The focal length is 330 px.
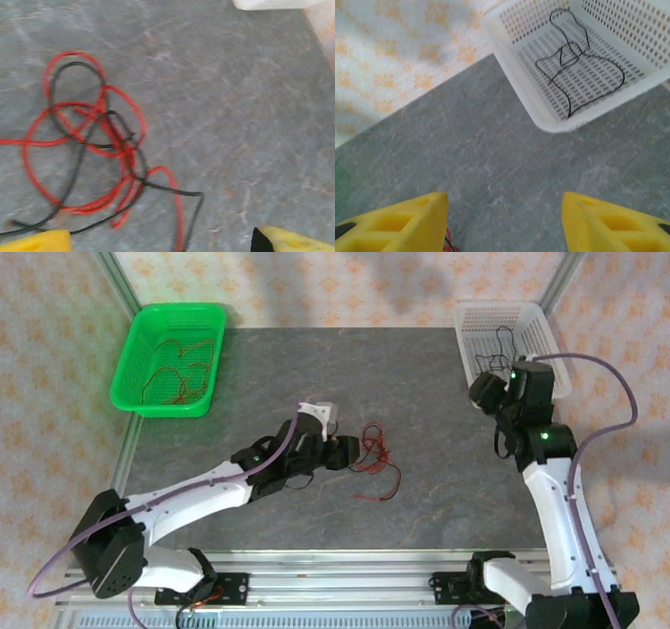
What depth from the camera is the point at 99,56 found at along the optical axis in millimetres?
319

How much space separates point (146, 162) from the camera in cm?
30.6

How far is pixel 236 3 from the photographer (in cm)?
47.4

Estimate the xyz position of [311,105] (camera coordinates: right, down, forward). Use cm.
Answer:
(21.5, -3.1, 49.7)

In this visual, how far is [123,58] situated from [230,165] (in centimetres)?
16.2

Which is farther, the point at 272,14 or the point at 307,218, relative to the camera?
the point at 272,14

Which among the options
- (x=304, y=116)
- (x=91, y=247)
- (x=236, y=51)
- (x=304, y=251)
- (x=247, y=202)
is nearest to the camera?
(x=304, y=251)

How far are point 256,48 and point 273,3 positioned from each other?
0.240 feet

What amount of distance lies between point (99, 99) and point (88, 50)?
6.1 cm

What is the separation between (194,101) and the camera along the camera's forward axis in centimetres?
36.6

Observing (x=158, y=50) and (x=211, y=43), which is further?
(x=211, y=43)

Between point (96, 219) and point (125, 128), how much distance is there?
0.286 feet

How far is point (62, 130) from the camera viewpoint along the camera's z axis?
0.268 m

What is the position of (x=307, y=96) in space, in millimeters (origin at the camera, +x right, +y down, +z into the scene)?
(211, -44, 500)

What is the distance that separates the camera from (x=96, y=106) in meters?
0.283

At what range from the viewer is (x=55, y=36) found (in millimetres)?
300

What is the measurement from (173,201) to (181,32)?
205 mm

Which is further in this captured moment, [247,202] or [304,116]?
[304,116]

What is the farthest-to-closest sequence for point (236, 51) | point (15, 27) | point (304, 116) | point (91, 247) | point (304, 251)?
point (304, 116), point (236, 51), point (15, 27), point (91, 247), point (304, 251)

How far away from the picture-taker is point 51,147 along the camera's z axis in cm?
26.2

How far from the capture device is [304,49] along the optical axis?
54.8 cm

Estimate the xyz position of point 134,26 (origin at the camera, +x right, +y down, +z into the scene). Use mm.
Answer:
(-37, -109, 358)

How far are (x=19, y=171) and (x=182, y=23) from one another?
260 mm
